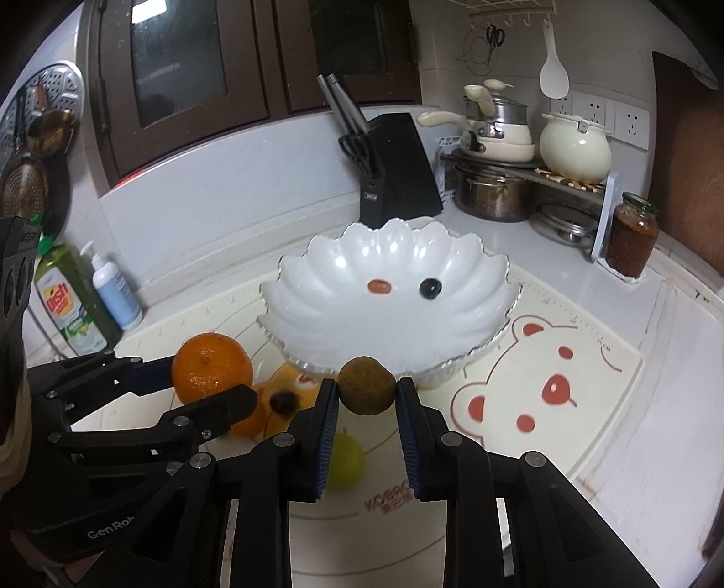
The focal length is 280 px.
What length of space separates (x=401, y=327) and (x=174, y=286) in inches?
17.74

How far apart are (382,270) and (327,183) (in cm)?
27.3

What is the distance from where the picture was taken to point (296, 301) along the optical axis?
345 millimetres

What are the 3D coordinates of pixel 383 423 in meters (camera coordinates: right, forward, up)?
(0.019, 0.233, -0.116)

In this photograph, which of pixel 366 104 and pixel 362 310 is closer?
pixel 362 310

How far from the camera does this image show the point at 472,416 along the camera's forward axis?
22.4 centimetres

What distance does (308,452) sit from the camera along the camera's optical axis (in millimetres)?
72

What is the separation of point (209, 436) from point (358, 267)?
328mm

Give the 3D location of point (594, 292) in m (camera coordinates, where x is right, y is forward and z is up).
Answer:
(0.367, 0.334, 0.010)

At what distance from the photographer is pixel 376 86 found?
1.809 ft

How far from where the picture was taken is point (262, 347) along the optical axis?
1.083 feet

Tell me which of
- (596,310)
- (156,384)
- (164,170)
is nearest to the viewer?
(156,384)

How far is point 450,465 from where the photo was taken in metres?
0.07

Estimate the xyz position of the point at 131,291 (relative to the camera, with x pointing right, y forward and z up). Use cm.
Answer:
(-43.9, 40.5, 1.3)

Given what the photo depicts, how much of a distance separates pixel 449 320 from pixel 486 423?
5.22 inches

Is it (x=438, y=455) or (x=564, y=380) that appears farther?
(x=564, y=380)

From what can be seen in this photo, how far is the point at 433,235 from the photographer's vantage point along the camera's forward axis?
0.39m

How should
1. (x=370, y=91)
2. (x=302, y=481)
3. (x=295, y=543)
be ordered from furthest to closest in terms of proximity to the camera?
(x=370, y=91), (x=295, y=543), (x=302, y=481)

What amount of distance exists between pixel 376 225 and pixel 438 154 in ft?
0.78

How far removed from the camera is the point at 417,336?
0.31 m

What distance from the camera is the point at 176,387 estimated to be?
12.3 centimetres

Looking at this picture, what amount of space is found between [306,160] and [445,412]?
1.652 feet

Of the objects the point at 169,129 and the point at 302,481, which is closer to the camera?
the point at 302,481
